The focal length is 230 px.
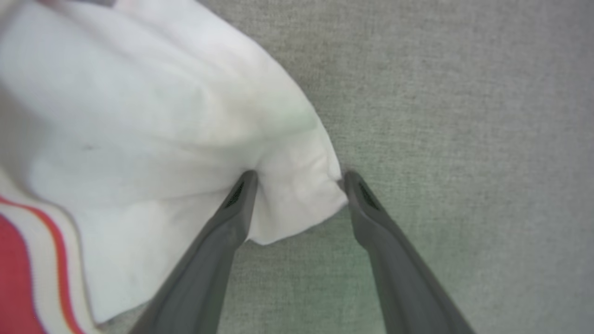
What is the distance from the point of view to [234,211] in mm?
82

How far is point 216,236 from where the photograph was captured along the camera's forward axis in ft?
0.239
